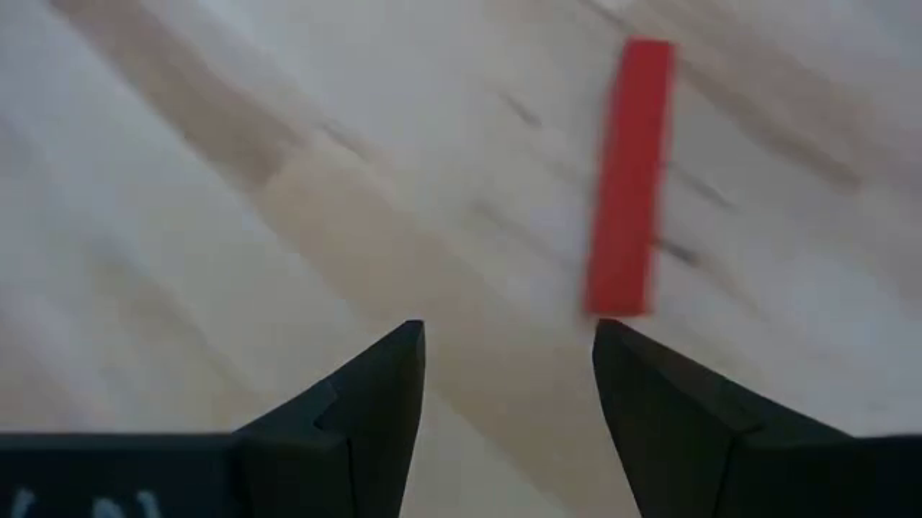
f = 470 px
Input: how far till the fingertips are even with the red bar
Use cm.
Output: 4.5 cm in the pointing direction.
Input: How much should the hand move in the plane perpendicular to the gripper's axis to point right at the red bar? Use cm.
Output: 3.9 cm to the right and 5.0 cm up to line up with the red bar.
